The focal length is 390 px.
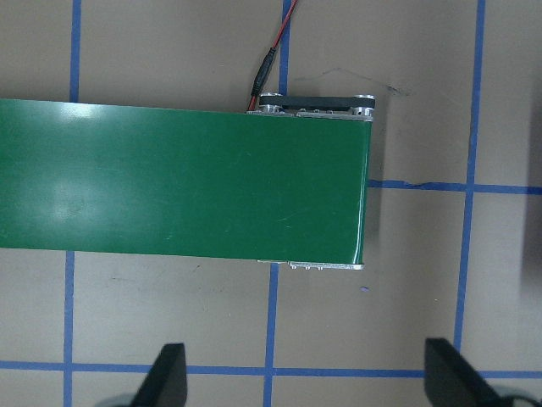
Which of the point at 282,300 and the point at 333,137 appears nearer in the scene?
the point at 333,137

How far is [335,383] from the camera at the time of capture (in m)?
0.493

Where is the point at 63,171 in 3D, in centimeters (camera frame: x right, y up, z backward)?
(-21.4, 3.2, -39.6)

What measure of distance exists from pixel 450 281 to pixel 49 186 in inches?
18.68

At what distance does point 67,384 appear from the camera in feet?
1.557

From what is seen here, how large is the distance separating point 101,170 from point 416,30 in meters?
0.394

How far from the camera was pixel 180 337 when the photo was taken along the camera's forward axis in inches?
18.82

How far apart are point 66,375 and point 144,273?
0.516 ft

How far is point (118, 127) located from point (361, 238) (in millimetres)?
275

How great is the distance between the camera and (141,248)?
403 millimetres

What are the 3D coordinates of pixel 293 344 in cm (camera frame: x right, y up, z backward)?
(2.4, -17.6, -48.7)

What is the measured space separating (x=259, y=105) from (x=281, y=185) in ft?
0.309

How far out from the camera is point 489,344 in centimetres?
50.1

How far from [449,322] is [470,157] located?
0.687 ft

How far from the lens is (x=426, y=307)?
493 millimetres

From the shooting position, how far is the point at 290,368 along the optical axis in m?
0.488

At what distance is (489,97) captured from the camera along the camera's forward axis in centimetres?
48.0

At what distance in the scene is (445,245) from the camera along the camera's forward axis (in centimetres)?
48.9

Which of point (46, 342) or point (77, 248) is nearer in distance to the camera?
point (77, 248)

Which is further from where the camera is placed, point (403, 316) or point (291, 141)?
point (403, 316)

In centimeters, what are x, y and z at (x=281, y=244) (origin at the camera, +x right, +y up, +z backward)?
(0.7, -4.4, -41.0)
